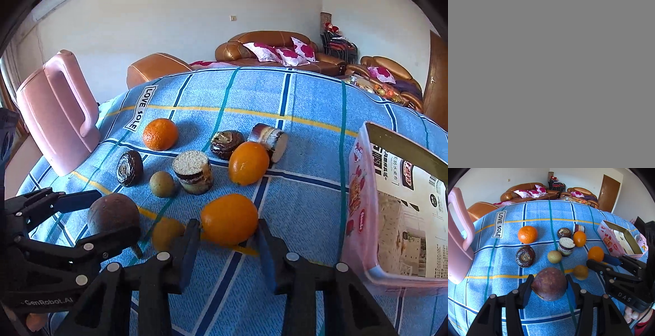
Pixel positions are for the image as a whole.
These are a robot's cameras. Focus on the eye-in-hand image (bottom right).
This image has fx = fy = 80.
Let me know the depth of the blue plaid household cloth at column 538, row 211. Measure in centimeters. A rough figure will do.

21 centimeters

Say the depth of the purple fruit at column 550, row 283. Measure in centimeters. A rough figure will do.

9 centimeters

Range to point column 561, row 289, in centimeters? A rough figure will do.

9 centimeters

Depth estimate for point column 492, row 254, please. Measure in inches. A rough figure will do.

6 inches

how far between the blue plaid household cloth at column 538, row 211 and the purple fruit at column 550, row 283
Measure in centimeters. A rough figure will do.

21 centimeters

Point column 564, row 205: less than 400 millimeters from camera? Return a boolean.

True

